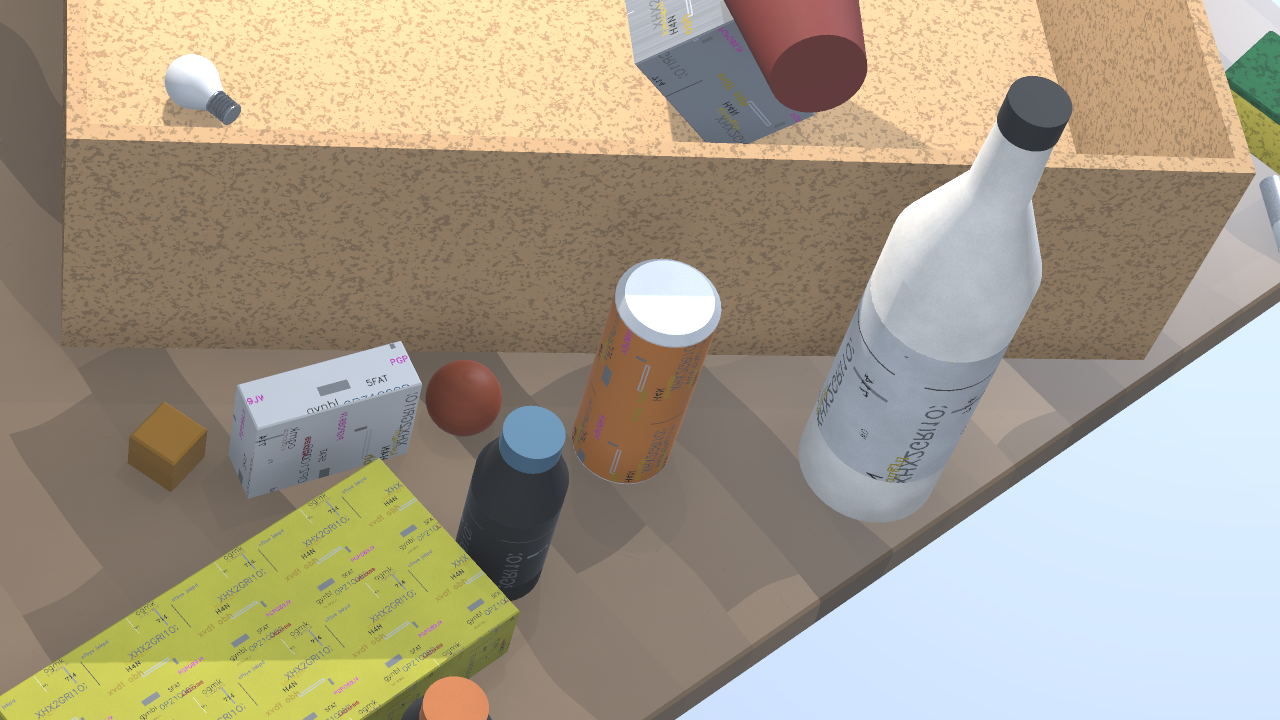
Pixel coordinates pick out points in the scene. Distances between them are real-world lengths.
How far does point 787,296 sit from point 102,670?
0.416 metres

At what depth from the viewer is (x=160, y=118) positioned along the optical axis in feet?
4.820

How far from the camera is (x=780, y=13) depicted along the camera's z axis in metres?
1.360

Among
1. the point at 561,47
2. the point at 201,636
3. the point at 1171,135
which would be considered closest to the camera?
the point at 201,636

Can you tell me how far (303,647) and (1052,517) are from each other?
140.6cm

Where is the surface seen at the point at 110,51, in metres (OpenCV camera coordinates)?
(-0.297, -0.173, 1.489)

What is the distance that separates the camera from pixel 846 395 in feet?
4.425

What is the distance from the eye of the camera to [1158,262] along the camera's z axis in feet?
4.688

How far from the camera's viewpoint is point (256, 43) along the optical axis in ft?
4.964

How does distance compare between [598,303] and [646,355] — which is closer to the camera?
[646,355]

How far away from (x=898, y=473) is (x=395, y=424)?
0.259 metres

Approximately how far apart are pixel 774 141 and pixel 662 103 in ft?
0.225

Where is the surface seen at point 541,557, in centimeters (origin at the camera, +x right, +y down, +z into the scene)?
(-4.9, 9.8, 131.9)

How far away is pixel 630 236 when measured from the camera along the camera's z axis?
1.354m

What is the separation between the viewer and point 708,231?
4.455 feet

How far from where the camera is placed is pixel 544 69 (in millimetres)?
1543

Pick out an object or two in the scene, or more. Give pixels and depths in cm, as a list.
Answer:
- ball [463, 398]: 136.1 cm
- bottle [516, 500]: 126.5 cm

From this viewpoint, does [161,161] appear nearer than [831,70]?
Yes
